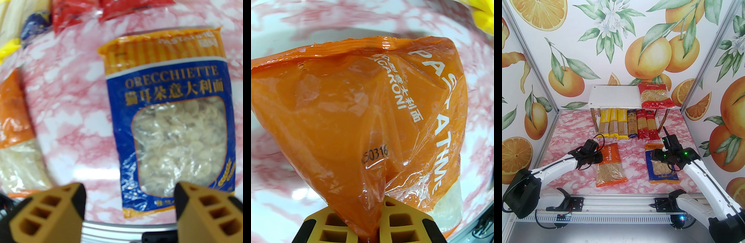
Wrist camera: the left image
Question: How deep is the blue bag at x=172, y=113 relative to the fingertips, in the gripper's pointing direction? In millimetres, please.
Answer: 102

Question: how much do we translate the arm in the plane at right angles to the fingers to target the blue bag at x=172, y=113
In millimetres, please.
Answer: right 47, then up 4

